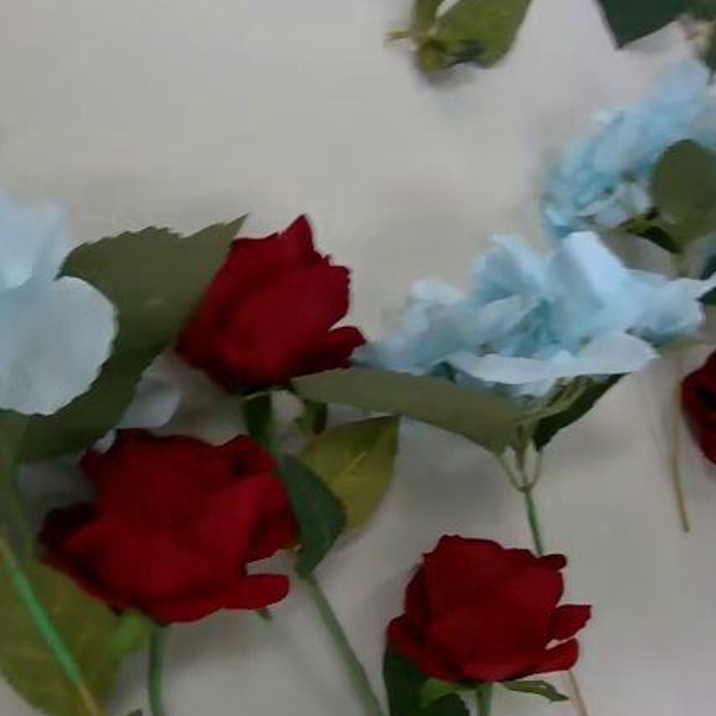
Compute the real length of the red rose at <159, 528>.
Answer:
9.2 cm
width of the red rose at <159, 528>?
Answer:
6.6 cm
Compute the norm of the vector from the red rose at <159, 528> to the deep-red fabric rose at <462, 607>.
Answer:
14.2 cm
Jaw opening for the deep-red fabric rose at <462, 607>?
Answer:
7.9 cm
